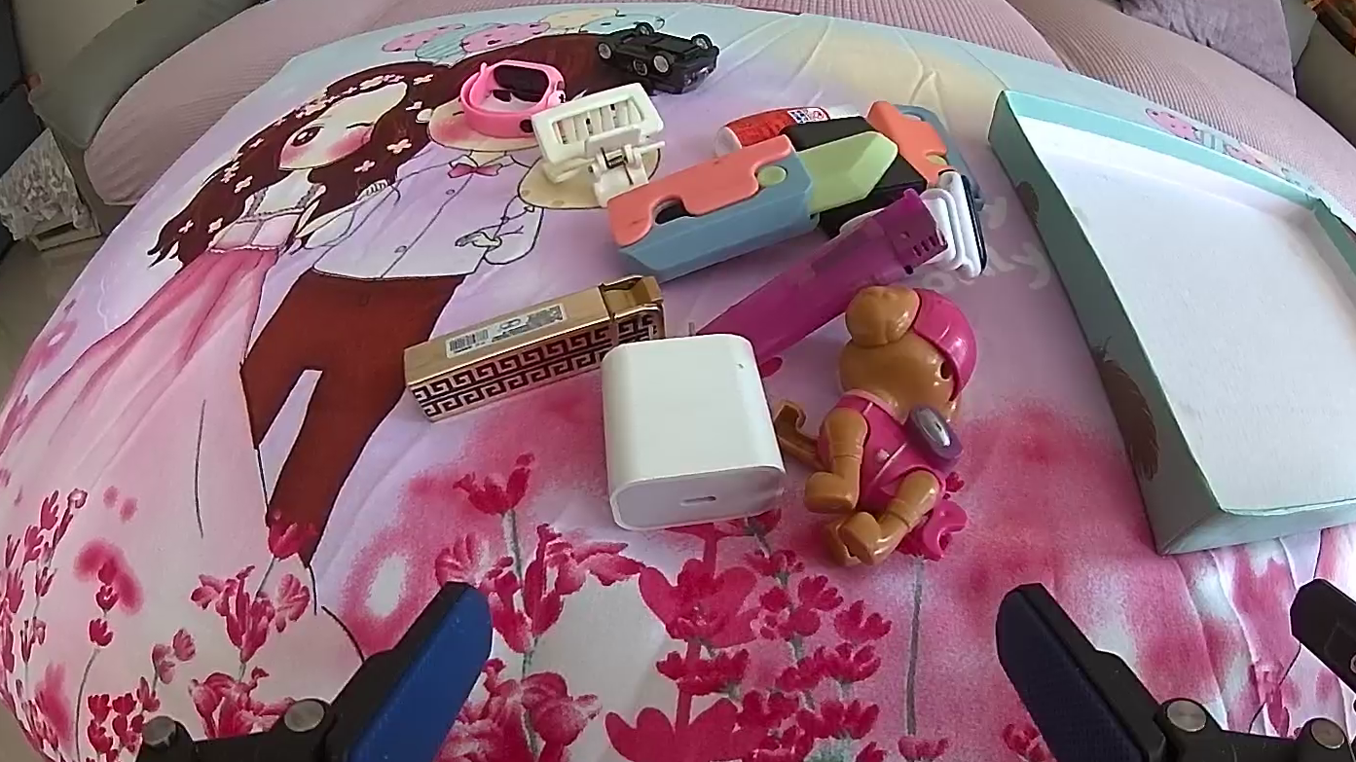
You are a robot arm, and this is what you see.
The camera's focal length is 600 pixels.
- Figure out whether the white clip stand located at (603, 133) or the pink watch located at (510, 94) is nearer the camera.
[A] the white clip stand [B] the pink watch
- A
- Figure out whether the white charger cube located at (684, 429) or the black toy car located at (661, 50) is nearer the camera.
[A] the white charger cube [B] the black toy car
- A
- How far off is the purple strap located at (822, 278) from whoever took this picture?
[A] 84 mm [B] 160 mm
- B
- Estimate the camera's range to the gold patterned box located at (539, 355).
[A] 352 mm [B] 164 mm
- B
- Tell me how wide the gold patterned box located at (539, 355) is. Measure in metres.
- 0.023 m
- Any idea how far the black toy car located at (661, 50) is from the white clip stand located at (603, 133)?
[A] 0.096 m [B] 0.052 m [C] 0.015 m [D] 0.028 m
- A
